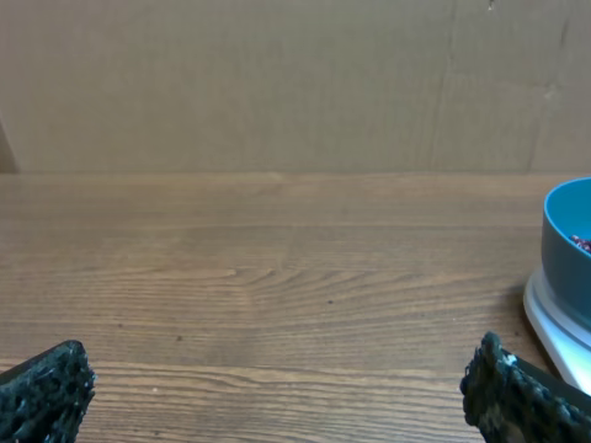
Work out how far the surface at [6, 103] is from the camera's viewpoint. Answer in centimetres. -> 60.6 centimetres
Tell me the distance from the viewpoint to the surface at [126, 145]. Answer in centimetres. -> 62.6 centimetres
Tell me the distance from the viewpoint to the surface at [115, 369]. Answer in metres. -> 0.303 metres
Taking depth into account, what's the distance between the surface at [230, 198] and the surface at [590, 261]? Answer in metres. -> 0.413 metres
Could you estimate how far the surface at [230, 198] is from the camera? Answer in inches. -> 21.8 inches
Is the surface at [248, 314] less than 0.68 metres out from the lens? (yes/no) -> Yes
